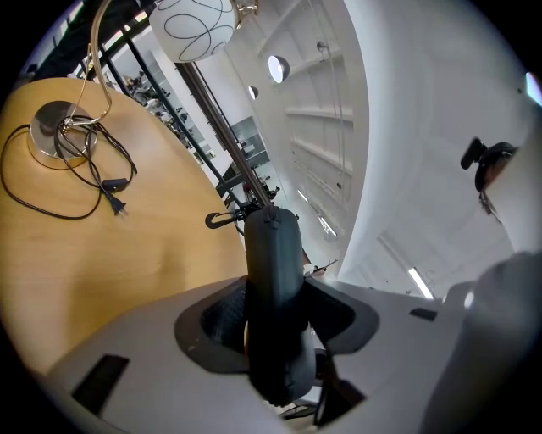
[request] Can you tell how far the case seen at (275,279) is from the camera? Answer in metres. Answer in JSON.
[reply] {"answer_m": 0.08}
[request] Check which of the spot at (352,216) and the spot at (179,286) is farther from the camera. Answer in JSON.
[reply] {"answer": "spot at (352,216)"}
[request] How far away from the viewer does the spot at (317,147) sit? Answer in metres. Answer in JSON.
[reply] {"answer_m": 4.27}
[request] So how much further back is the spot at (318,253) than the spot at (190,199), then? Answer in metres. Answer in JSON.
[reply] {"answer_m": 5.40}
